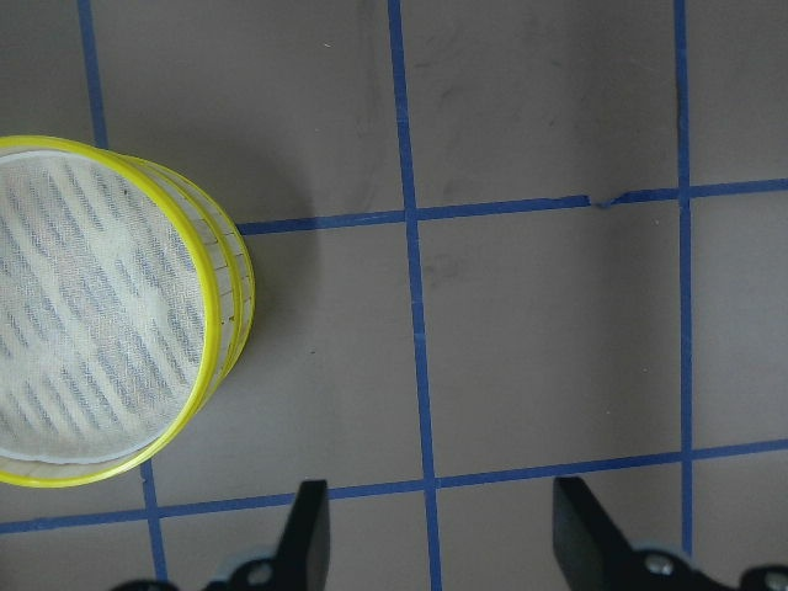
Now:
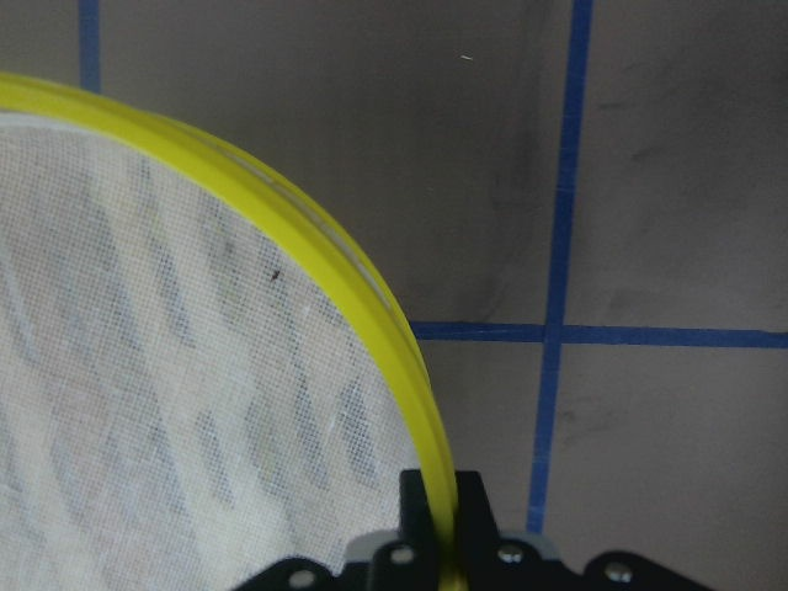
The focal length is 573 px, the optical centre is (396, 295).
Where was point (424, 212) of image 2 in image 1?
[315, 146]
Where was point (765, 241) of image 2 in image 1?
[536, 138]
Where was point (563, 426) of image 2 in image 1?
[427, 276]
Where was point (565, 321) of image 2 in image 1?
[417, 206]
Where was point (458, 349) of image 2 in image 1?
[351, 232]
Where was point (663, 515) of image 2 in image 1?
[504, 330]
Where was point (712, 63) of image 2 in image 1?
[481, 30]
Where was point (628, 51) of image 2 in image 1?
[427, 29]
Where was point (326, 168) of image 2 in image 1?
[250, 125]
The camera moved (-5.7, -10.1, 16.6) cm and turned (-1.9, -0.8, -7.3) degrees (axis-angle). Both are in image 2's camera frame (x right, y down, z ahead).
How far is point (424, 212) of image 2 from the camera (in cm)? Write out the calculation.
Match in image 1: (315, 146)
Lens distortion: small
Without the rotation = (315, 146) rotated by (1.9, 0.8, 7.3) degrees = (343, 117)
Disparity in y = 117 − 212 = -95 px
Pixels from centre = 117 − 295 = -178 px
Depth = (focal length × move down − pixels from centre × move ahead) ÷ disparity = (573 × (-10.1) − (-178) × 16.6) ÷ (-95) = (-5787.3 − (-2954.8)) ÷ (-95) = -2832.5 ÷ (-95) = 29.8 cm
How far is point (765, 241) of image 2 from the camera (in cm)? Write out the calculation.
Match in image 1: (536, 138)
Lens distortion: small
Without the rotation = (536, 138) rotated by (1.9, 0.8, 7.3) degrees = (566, 137)
Disparity in x = 566 − 765 = -199 px
Pixels from centre = 566 − 396 = 170 px
Depth = (focal length × move right − pixels from centre × move ahead) ÷ disparity = (573 × (-5.7) − 170 × 16.6) ÷ (-199) = (-3266.1 − 2822) ÷ (-199) = -6088.1 ÷ (-199) = 30.6 cm
